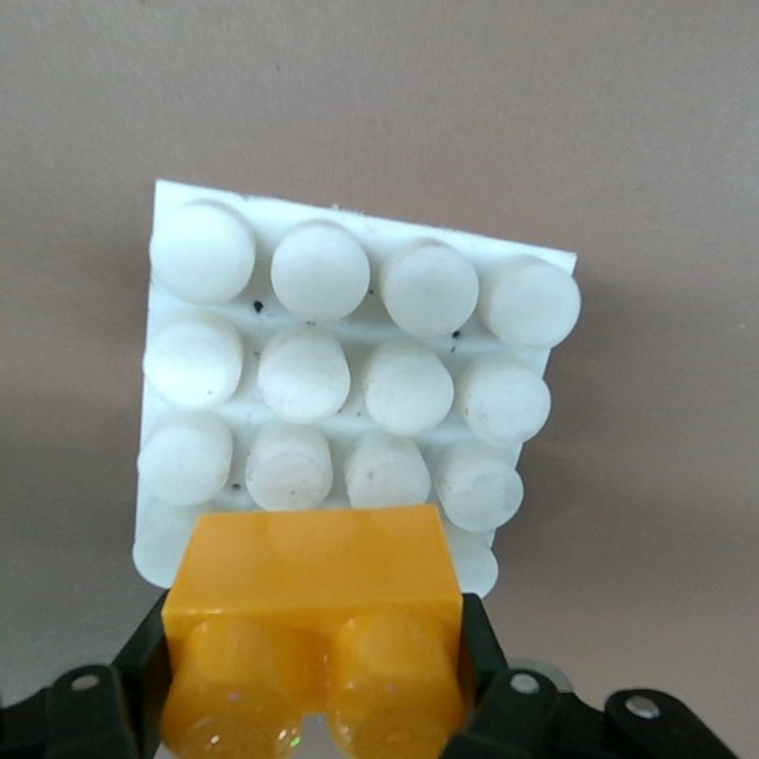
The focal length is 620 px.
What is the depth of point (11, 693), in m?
0.234
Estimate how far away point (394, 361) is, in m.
0.183
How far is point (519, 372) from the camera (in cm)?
19.0
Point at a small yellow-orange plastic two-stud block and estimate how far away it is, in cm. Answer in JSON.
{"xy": [301, 612], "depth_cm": 12.5}
